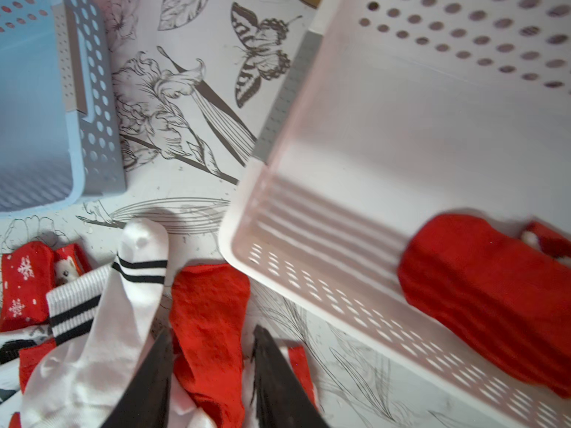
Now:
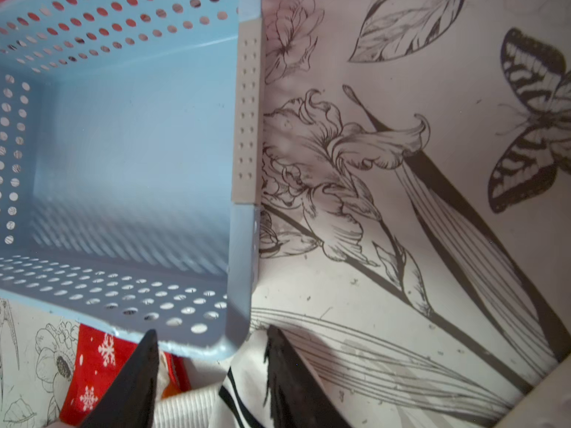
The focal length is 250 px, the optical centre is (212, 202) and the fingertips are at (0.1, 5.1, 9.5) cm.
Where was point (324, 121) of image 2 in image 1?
[150, 71]
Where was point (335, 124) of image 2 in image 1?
[156, 72]
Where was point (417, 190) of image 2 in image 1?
[204, 104]
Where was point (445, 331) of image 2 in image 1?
[227, 181]
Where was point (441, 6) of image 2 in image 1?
out of view
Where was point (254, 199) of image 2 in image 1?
[77, 107]
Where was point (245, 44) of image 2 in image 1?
[57, 19]
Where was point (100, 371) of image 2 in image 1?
[22, 285]
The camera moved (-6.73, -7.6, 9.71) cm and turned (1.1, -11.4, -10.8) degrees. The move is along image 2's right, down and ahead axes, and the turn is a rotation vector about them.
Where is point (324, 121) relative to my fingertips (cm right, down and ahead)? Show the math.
Match in image 1: (150, 71)
Lens distortion: small
Without the rotation = (150, 71) rotated by (-1.1, 11.4, 10.8) degrees = (225, 75)
Shift in x = 225 - 324 = -99 px
Pixels from centre = 225 - 212 = 13 px
Depth = (focal length * move right - pixels from centre * move ahead) / shift = (250 * (-6.73) - 13 * 9.71) / (-99) = (-1682.5 - 126.23) / (-99) = -1808.73 / (-99) = 18.3 cm
Right of the camera ~ 8.2 cm
Down from the camera ~ -5.5 cm
From the fingertips = (right, down, depth) - fingertips = (8.2, -5.5, 18.3) - (0.1, 5.1, 9.5) = (8.1, -10.6, 8.8) cm
Would closing now pinch that exact spot? no
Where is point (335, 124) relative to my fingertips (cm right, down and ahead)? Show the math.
Match in image 1: (156, 72)
Lens distortion: small
Without the rotation = (156, 72) rotated by (-1.1, 11.4, 10.8) degrees = (231, 77)
Shift in x = 231 - 335 = -104 px
Pixels from centre = 231 - 212 = 19 px
Depth = (focal length * move right - pixels from centre * move ahead) / shift = (250 * (-6.73) - 19 * 9.71) / (-104) = (-1682.5 - 184.49) / (-104) = -1866.99 / (-104) = 18.0 cm
Right of the camera ~ 8.9 cm
Down from the camera ~ -5.2 cm
From the fingertips = (right, down, depth) - fingertips = (8.9, -5.2, 18.0) - (0.1, 5.1, 9.5) = (8.8, -10.3, 8.5) cm
Would closing now pinch that exact spot? no
